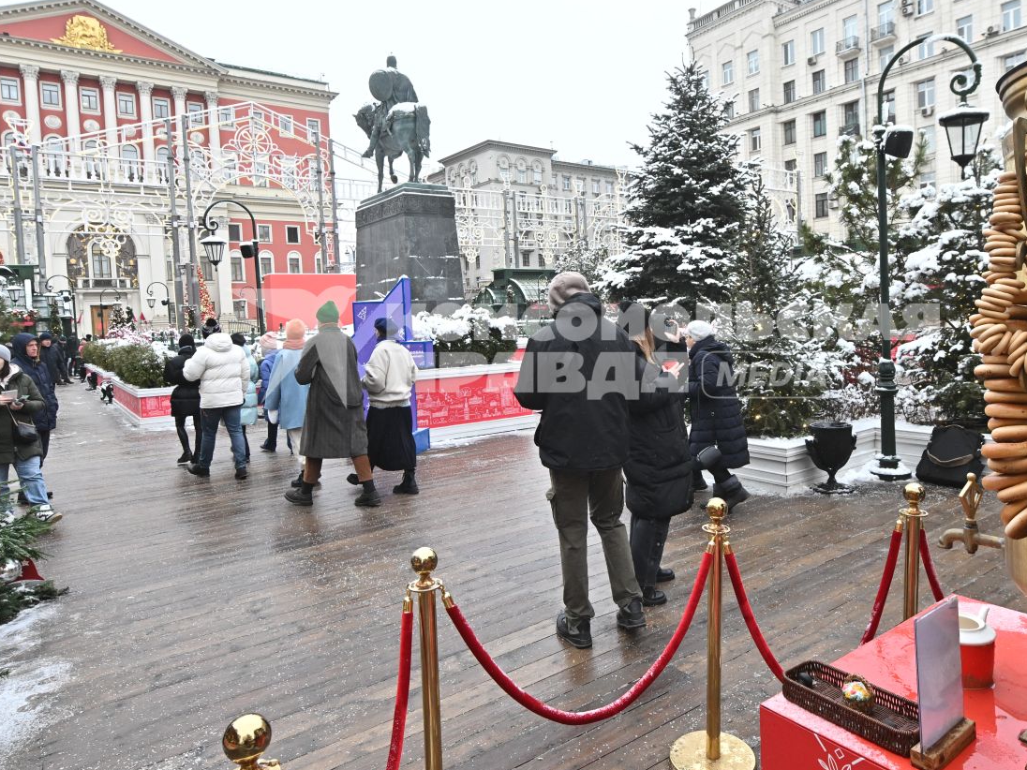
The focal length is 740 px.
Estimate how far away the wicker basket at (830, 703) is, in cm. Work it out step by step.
Opposite edges: (785, 672), (919, 736)
Real size ~ 35.2 cm
Size in pixels = sqrt((919 - 785)**2 + (736 - 672)**2) = 148 px
Depth = focal length * real size / size in pixels = 740 * 35.2 / 148 = 176.0 cm
